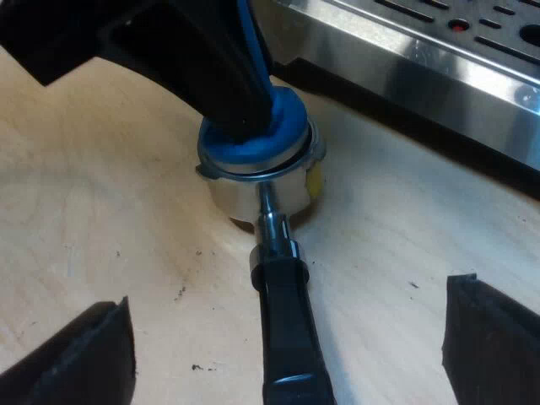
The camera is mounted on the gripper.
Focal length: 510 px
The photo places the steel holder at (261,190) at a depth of 9.1 inches.
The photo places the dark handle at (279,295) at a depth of 8.3 inches.
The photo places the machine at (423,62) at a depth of 10.2 inches.
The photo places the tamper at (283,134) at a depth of 8.8 inches.
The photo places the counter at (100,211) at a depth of 10.9 inches.
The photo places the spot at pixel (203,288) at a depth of 9.6 inches.
